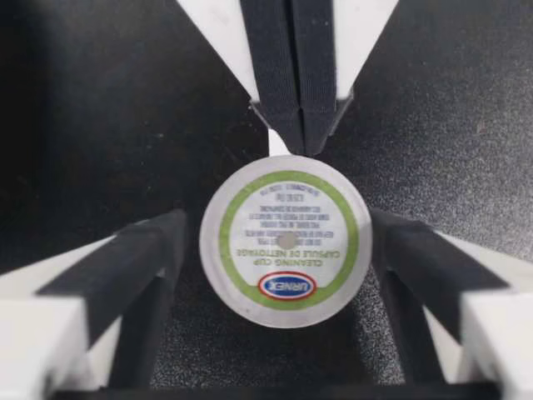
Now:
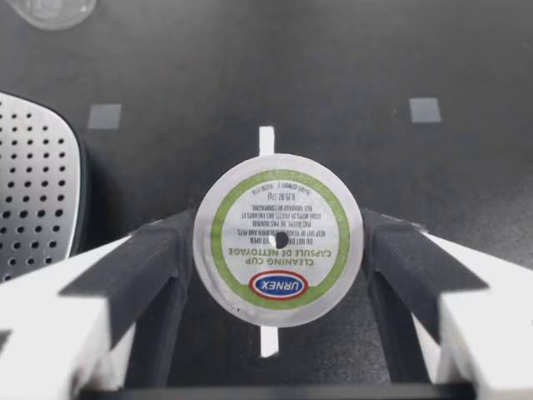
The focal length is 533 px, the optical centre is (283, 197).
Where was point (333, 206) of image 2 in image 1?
moved
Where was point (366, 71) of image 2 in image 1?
out of view
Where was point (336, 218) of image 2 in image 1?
moved
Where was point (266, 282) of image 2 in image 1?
moved
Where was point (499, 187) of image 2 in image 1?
out of view
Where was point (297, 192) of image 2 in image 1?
moved
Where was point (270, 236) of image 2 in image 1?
moved
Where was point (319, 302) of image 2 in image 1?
moved
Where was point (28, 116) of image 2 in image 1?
out of view
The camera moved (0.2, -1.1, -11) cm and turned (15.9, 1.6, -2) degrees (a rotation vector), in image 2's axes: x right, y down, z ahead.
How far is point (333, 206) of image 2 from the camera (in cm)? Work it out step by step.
Same point in image 1: it moved, so can't triangulate
Estimated depth: about 11.6 cm
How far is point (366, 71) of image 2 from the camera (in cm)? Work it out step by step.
Same point in image 1: out of view, so can't triangulate
Estimated depth: about 35.9 cm
